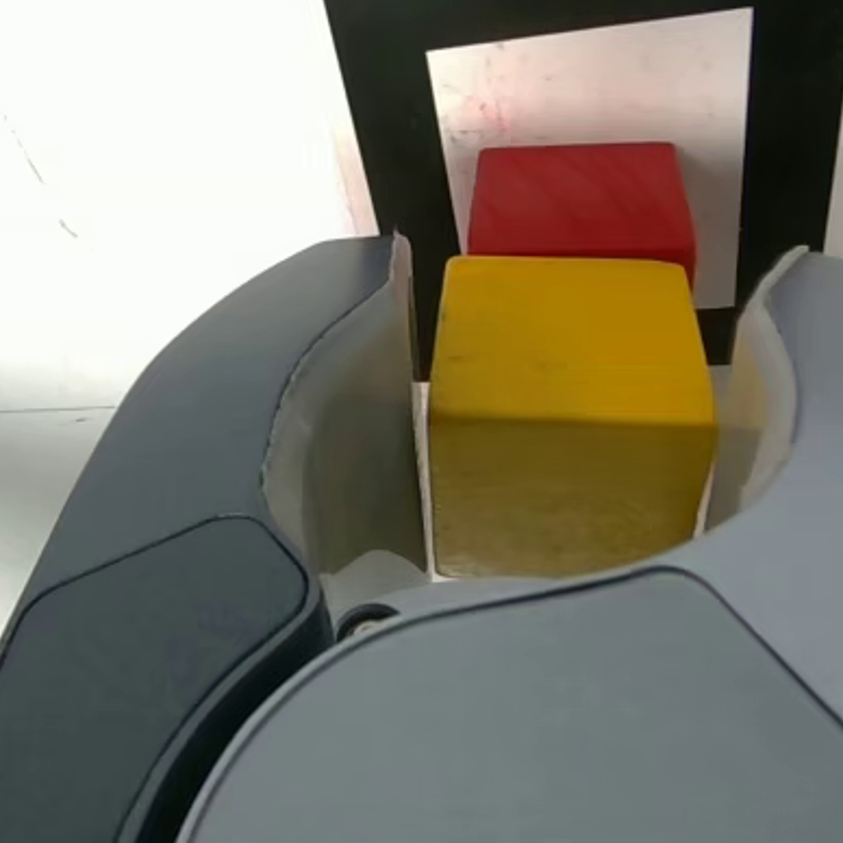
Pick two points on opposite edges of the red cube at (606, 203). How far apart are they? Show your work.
Actual span ~ 4.2 cm
Endpoints: (475, 185), (692, 216)
Span in the image = sqrt((692 - 475)**2 + (216 - 185)**2) = 219 px
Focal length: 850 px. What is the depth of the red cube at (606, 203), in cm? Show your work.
Depth = focal length * actual span / span in the image = 850 * 4.2 / 219 = 16.3 cm
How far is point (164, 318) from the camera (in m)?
0.222
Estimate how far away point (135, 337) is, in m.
0.228
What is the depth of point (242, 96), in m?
0.180
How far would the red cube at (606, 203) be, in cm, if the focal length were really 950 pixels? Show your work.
Depth = focal length * actual span / span in the image = 950 * 4.2 / 219 = 18.2 cm
